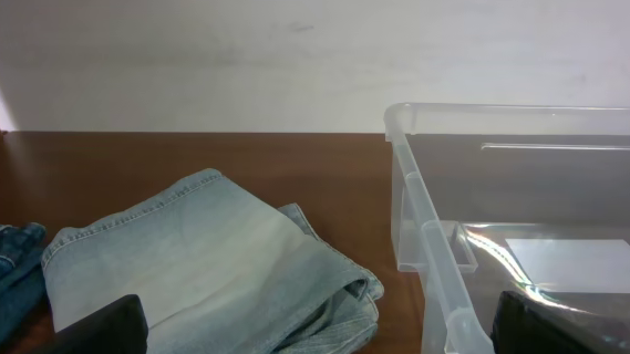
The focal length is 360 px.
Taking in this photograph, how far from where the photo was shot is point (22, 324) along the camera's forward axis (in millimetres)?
290

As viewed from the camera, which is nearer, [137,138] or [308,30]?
[308,30]

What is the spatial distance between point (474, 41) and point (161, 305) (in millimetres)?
543

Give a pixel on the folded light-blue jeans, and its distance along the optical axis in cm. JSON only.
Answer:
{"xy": [189, 261], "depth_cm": 31.0}

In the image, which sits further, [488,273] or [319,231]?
[319,231]

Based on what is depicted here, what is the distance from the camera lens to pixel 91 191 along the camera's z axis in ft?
1.516

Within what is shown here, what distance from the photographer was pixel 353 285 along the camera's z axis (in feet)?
0.820

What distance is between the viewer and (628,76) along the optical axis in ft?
1.837

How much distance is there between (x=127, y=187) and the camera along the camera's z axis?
0.468 m

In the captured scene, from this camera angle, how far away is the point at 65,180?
485 millimetres

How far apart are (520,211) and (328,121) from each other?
329mm

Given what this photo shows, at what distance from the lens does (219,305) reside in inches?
10.40

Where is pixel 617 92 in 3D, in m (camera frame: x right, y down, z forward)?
(0.494, -0.138, 0.572)

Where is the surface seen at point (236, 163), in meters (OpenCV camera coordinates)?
(-0.113, -0.020, 0.522)

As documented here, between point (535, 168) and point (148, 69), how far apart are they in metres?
0.556

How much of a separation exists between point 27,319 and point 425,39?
575 mm

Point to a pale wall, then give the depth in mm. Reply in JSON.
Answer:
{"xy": [299, 52], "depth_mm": 557}

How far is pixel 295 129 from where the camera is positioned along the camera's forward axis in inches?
24.27

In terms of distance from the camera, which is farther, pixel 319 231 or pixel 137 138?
pixel 137 138
